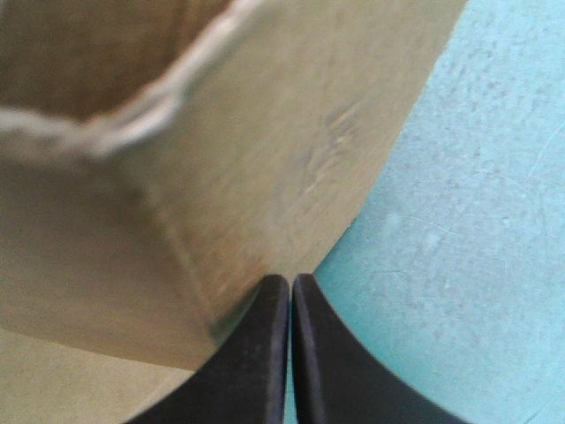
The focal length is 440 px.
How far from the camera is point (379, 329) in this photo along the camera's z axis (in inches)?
8.46

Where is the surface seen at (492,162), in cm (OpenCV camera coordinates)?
(11.0, -1.5, 22.9)

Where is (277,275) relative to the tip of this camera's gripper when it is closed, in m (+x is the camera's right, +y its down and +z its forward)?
(-0.002, -0.009, -0.001)

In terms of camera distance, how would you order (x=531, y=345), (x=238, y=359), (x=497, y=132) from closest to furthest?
(x=238, y=359), (x=531, y=345), (x=497, y=132)

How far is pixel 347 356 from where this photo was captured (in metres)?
0.079

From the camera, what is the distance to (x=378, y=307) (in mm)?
218

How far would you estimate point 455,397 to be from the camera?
0.664 ft

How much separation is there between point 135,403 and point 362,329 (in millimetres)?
119

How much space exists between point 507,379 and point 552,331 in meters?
0.031

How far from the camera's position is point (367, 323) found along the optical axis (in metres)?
0.217

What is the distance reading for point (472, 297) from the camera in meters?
0.213

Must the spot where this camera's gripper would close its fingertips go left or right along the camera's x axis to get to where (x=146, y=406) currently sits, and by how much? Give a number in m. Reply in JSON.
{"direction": "left", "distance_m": 0.069}

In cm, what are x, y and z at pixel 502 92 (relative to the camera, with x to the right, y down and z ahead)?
(11.9, -5.3, 23.7)

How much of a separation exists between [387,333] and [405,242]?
4.6cm

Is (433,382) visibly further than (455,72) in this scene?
No

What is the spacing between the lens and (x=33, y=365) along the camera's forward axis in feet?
0.763

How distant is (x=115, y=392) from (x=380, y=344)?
0.136m

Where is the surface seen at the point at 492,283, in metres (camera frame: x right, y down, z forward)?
(0.102, 0.045, 0.213)

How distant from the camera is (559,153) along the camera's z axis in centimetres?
22.5

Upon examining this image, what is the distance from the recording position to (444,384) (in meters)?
0.204

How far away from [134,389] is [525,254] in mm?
205

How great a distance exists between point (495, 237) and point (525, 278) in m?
0.023

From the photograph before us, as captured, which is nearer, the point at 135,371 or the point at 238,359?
the point at 238,359

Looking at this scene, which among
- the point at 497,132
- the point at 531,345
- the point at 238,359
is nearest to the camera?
the point at 238,359

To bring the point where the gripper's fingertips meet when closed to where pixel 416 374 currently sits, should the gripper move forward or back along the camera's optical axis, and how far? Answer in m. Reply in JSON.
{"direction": "forward", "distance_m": 0.085}

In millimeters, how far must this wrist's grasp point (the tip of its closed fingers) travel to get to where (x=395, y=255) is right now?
116
